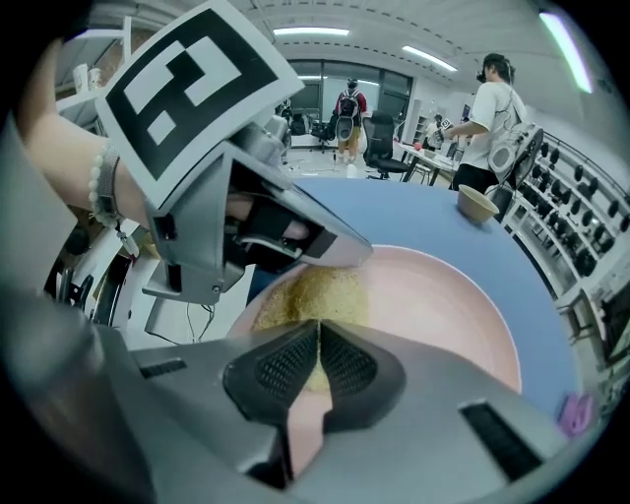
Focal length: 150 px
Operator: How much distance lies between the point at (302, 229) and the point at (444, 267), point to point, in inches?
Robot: 5.7 inches
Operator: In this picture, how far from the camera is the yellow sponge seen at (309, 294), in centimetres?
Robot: 11.0 centimetres
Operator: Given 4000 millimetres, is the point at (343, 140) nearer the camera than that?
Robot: Yes
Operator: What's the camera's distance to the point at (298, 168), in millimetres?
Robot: 2506 millimetres
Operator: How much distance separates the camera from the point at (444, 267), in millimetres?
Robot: 124 millimetres
